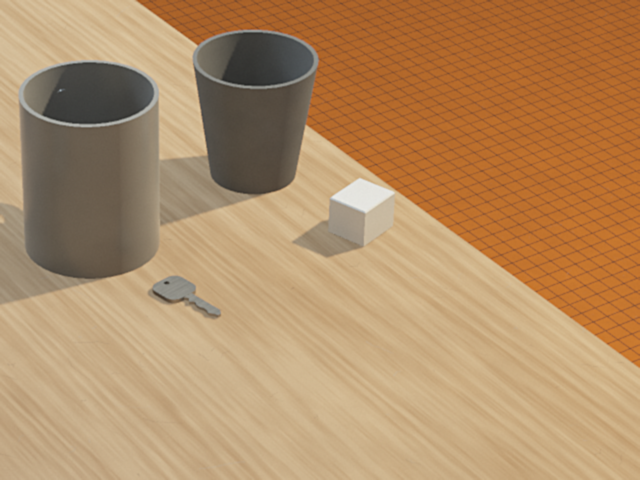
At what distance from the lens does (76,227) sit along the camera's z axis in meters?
1.460

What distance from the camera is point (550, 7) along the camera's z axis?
3.982m

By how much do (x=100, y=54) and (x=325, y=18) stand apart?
2.187 meters

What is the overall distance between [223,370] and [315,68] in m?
0.254

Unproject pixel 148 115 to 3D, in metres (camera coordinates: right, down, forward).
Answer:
(-0.110, -0.080, 1.442)

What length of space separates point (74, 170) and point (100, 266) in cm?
7.4

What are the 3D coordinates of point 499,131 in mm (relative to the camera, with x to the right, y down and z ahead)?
(286, -173, 3596)

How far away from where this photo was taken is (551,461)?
1.331 meters

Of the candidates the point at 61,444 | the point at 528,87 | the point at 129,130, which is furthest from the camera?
the point at 528,87

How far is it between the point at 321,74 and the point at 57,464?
2465 millimetres

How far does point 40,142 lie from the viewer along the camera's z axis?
1437mm

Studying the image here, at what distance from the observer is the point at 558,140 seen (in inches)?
140.85

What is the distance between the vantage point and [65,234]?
1.464 metres

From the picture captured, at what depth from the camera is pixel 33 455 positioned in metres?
1.319

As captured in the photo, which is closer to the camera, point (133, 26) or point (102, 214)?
point (102, 214)

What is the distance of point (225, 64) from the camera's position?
1592 mm

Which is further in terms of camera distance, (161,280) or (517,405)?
(161,280)
